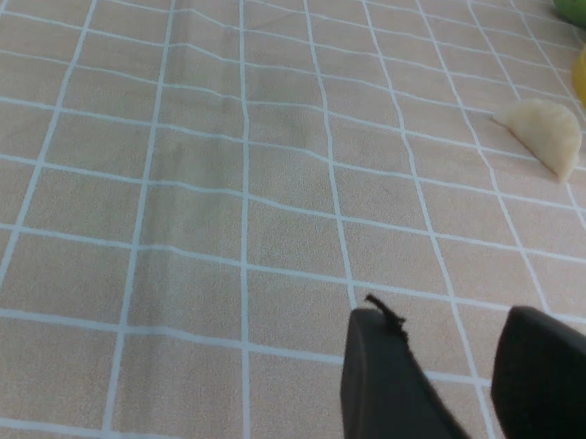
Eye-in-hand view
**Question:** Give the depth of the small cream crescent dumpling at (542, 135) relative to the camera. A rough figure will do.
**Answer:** The small cream crescent dumpling at (542, 135) is at a depth of 387 mm.

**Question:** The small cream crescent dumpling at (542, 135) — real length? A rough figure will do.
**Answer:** The maximum extent of the small cream crescent dumpling at (542, 135) is roughly 56 mm.

